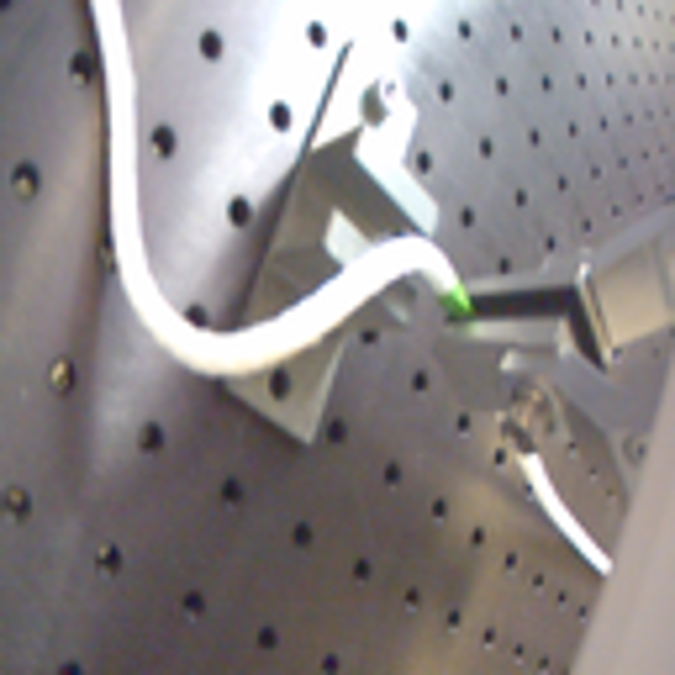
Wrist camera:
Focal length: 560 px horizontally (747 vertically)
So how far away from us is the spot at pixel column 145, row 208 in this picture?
12.5 centimeters
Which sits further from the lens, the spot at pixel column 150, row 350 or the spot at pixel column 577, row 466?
the spot at pixel column 577, row 466
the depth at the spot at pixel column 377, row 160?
13.1 centimeters
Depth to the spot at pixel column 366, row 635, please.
16.8 centimeters
